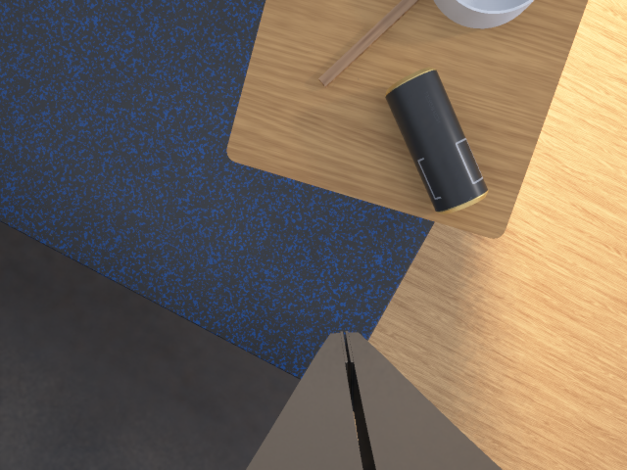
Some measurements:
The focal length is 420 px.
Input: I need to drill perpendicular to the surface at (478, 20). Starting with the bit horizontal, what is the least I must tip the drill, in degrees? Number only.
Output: 0
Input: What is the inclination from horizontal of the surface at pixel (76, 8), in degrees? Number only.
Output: 0
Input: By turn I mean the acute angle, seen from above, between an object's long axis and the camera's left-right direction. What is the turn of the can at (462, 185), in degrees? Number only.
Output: 65
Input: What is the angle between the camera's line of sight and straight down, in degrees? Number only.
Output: 8
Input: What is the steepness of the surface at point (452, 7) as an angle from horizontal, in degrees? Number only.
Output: 90
